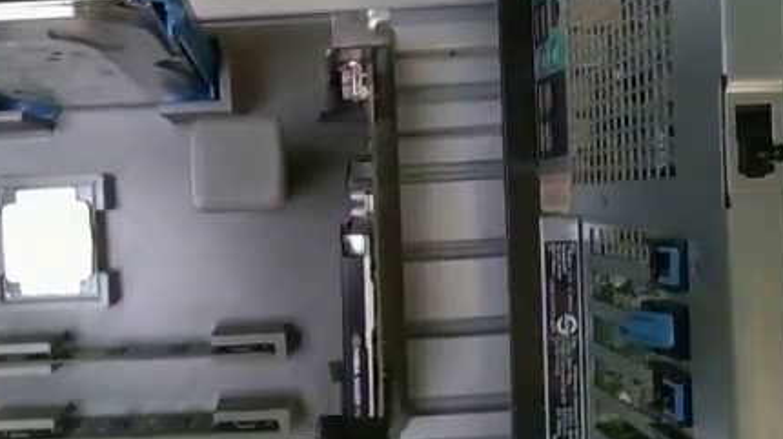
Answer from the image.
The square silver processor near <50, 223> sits 34.0 cm from the camera.
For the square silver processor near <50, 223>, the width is 4.6 cm.
